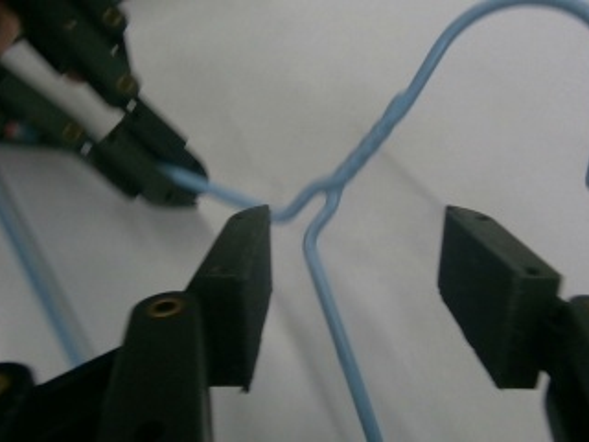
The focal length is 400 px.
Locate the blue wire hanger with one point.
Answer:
(335, 185)

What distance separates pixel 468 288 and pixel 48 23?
0.506 ft

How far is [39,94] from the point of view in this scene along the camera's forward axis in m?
0.13

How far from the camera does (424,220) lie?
177 mm

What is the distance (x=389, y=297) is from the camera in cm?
16.3

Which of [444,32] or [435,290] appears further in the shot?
[444,32]

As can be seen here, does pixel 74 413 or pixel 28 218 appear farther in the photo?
pixel 28 218

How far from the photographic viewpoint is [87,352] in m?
0.17

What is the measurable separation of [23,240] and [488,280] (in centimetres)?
20.1

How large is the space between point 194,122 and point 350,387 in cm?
15.2

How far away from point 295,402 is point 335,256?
60 millimetres

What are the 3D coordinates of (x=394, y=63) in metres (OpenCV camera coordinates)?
(0.057, -0.089, 0.221)

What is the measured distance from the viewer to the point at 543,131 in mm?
191

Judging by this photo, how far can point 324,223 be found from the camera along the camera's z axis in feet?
0.59

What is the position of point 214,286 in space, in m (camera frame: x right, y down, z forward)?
(-0.014, 0.012, 0.072)

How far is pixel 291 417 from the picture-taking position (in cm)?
14.7

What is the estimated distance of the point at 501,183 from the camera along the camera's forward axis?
0.18 meters

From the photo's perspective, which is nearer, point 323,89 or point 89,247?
point 89,247
